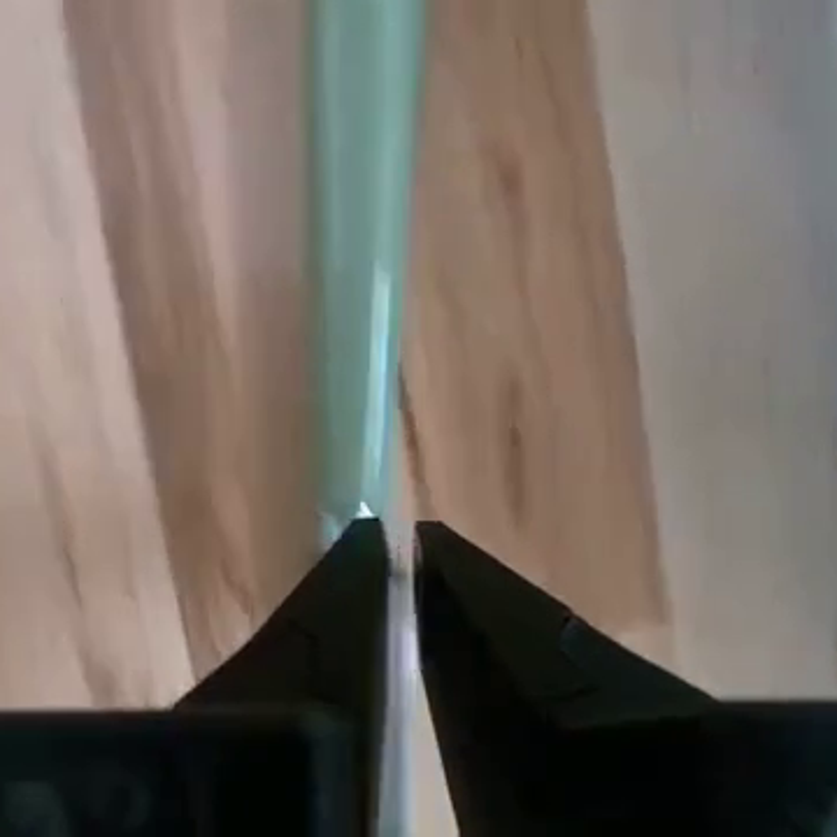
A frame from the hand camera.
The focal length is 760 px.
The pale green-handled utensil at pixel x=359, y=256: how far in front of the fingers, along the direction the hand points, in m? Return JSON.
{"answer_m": 0.033}

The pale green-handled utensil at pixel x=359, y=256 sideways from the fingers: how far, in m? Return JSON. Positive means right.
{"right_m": -0.007}

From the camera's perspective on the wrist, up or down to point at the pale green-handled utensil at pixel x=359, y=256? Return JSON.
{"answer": "up"}

